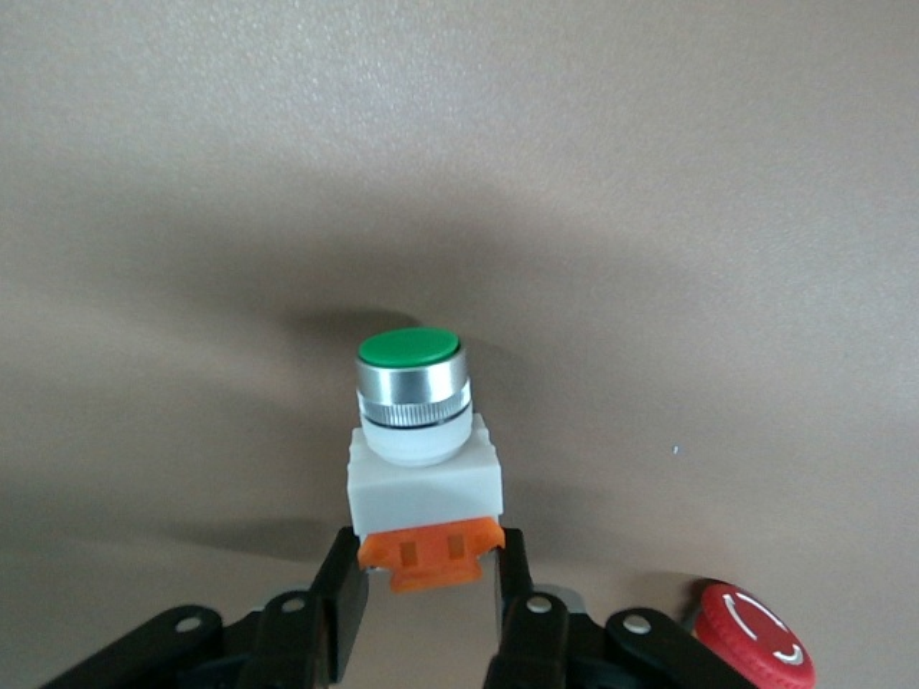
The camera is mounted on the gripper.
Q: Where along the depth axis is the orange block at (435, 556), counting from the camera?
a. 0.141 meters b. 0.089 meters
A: a
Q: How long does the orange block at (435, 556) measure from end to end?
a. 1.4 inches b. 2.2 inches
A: a
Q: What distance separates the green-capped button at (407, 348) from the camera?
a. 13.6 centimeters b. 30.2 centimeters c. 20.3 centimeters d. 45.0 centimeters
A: a
